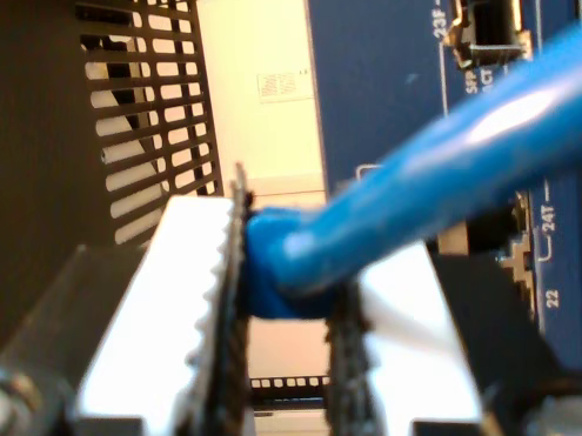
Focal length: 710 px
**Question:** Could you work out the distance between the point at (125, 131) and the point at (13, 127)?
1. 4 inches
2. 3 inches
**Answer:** 1

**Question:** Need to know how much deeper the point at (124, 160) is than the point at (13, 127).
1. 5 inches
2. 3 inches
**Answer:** 2

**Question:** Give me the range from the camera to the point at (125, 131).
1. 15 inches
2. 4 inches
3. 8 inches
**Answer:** 1

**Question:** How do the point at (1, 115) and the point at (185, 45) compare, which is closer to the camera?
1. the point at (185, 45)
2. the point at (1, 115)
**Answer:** 2

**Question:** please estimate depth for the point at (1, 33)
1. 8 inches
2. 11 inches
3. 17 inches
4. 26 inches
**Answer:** 2

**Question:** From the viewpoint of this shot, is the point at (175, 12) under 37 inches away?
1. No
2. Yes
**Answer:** 2

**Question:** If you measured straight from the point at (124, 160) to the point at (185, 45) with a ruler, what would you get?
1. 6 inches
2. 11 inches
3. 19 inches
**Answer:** 1

